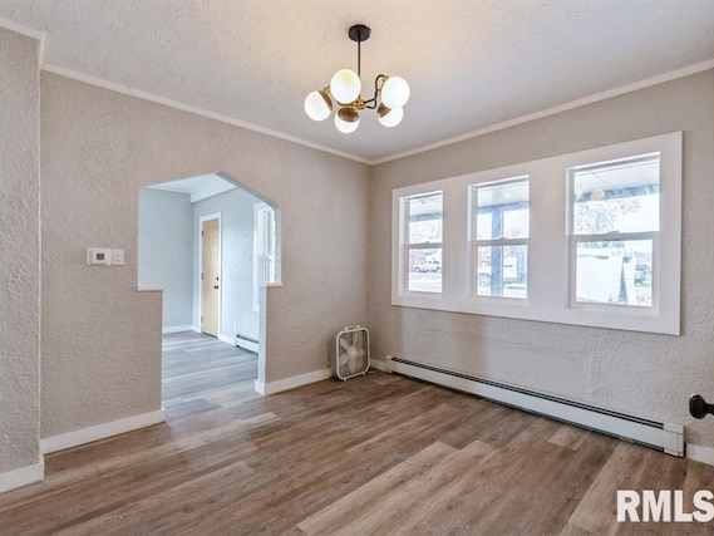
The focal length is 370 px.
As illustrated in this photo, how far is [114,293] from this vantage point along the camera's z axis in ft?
9.04

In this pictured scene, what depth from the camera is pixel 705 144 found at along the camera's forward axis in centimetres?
247

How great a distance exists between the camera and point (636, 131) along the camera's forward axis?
9.00 feet

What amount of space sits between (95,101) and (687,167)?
411cm

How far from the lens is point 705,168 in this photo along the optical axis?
2.47 metres

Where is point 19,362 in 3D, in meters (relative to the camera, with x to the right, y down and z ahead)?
(-1.95, 0.54, 2.13)

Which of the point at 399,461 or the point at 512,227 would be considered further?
the point at 512,227

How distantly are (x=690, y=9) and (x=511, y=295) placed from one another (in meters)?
2.24

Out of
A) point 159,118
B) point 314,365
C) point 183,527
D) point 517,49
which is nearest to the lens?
point 183,527

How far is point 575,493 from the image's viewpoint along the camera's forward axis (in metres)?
2.13

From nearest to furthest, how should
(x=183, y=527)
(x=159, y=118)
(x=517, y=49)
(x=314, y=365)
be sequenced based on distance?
(x=183, y=527) < (x=517, y=49) < (x=159, y=118) < (x=314, y=365)

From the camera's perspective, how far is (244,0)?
1888 millimetres

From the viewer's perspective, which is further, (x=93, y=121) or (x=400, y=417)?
(x=400, y=417)

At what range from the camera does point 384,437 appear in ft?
9.15

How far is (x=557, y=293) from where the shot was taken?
3.11m

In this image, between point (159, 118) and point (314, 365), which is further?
point (314, 365)

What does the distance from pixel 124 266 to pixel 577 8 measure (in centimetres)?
329

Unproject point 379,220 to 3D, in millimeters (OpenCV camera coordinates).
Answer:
(274, -583, 4575)

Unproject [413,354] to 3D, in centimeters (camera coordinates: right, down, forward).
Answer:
(63, 97, 421)

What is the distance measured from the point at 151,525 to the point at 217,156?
271 centimetres

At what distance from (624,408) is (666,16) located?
2.52m

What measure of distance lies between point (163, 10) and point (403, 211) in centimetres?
296

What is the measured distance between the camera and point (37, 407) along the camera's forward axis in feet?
7.18
